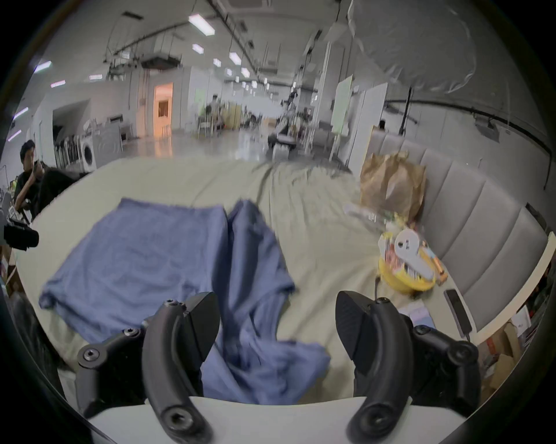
the spot at pixel <251, 238> distance to camera: 363 mm
the spot at pixel <223, 197> camera depth: 534 mm
the spot at pixel <347, 236> depth estimate: 454 mm
distance camera to the spot at pixel <377, 96>: 1837 mm
the spot at pixel <220, 137> depth (from camera): 4645 mm
nearer to lens (the spot at pixel <279, 297> / the spot at pixel <259, 144>): the spot at pixel <279, 297>
